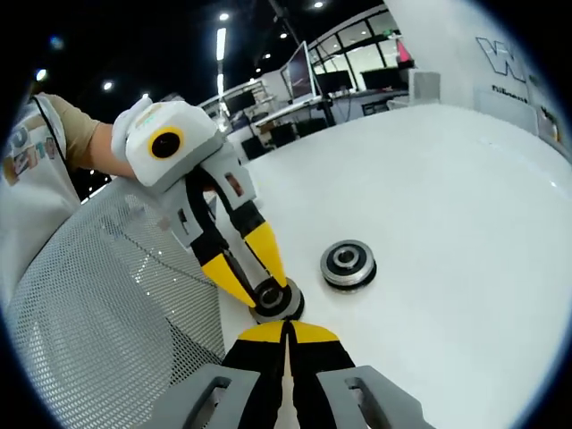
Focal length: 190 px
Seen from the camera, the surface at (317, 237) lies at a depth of 19.8cm.
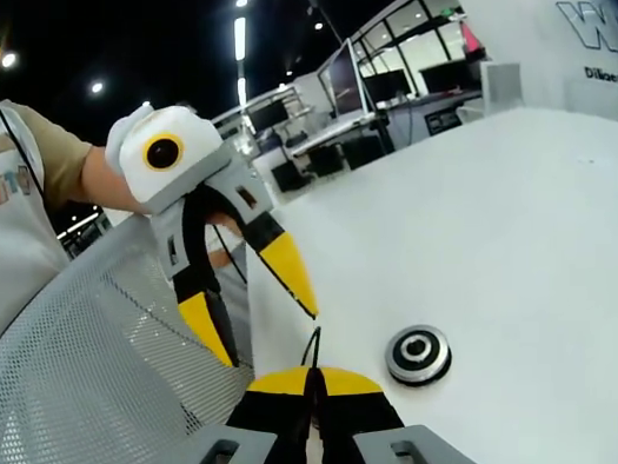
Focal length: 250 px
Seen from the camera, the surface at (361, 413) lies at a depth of 6.2cm.
